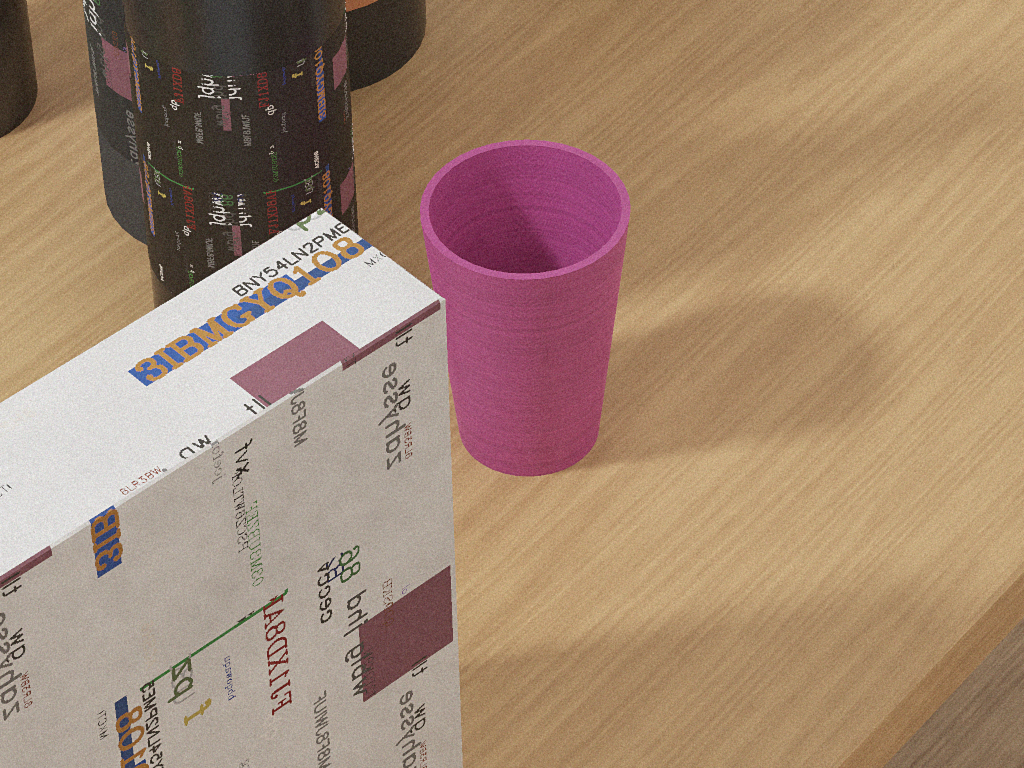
> Camera-to-cup seen at <529, 322> range?
(A) 1.36 meters (B) 2.24 meters
(A) 1.36 meters
> How far from the camera would you say the spot at <460, 472> is?
(A) 2.78 meters (B) 1.43 meters (C) 10.55 meters (D) 5.42 meters
(B) 1.43 meters
> Tell me the distance from the viewpoint to the spot at <230, 689>.
(A) 1.20 meters (B) 2.24 meters
(A) 1.20 meters
> So how far away from us is the spot at <132, 477> in this picture?
(A) 1.91 meters (B) 1.13 meters
(B) 1.13 meters
> Camera distance of the spot at <58, 725>?
(A) 2.01 meters (B) 1.15 meters
(B) 1.15 meters
> What's the range from the camera to the spot at <649, 130>?
(A) 0.91 meters (B) 1.56 meters (C) 0.53 meters (D) 0.31 meters
(B) 1.56 meters
> Which is the more faraway one, the spot at <139, 501> or the spot at <575, 719>?
(A) the spot at <139, 501> (B) the spot at <575, 719>
(B) the spot at <575, 719>
> The spot at <575, 719> to the cup seen at <529, 322>, how far?
(A) 0.20 meters (B) 0.13 meters
(B) 0.13 meters
